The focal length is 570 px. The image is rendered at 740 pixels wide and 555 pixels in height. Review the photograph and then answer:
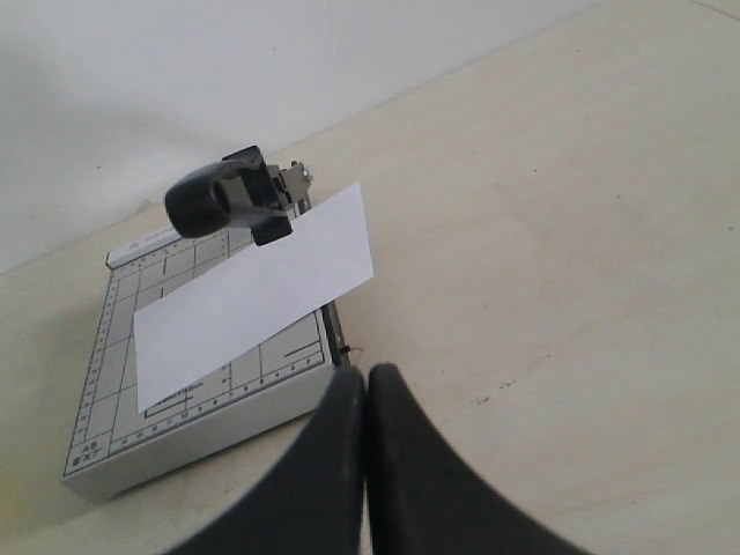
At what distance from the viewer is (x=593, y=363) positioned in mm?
304

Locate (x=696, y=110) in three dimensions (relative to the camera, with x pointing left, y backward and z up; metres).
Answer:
(-0.239, -0.419, 0.104)

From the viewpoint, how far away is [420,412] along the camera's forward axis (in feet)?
0.313

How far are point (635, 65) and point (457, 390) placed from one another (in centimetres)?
34.0

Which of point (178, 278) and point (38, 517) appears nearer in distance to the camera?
point (38, 517)

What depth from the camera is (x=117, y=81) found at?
552 mm

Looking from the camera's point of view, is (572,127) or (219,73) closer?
(572,127)

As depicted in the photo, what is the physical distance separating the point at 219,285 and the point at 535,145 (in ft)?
0.890

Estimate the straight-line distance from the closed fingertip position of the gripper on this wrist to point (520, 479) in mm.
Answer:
188

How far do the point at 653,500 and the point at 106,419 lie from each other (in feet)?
1.004

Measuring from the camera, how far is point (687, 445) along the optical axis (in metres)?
0.259

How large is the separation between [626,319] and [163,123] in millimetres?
474

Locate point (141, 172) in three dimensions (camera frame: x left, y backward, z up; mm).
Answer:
(243, -615, 87)

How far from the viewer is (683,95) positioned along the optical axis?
1.431ft

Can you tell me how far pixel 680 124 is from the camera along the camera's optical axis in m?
0.414

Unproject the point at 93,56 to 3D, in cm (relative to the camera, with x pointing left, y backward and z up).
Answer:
(25.5, -53.4, 18.4)

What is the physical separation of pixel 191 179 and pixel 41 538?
0.987 ft

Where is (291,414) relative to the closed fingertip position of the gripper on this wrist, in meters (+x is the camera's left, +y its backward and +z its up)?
(0.045, -0.222, -0.064)

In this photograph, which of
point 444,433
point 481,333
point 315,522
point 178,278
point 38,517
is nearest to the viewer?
point 315,522

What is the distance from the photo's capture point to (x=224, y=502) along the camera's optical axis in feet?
1.074

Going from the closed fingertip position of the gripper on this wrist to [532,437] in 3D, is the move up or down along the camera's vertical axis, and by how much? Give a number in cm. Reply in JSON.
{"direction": "down", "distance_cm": 6.0}

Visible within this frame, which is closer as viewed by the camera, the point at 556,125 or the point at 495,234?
the point at 495,234

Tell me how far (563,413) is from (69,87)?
1.705ft

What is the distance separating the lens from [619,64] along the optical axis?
1.641 ft

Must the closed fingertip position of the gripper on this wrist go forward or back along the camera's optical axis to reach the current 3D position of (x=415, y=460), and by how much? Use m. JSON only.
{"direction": "back", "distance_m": 0.040}

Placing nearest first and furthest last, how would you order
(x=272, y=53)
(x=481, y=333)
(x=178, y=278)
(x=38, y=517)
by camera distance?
1. (x=481, y=333)
2. (x=38, y=517)
3. (x=178, y=278)
4. (x=272, y=53)

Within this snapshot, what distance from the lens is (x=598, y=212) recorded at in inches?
15.01
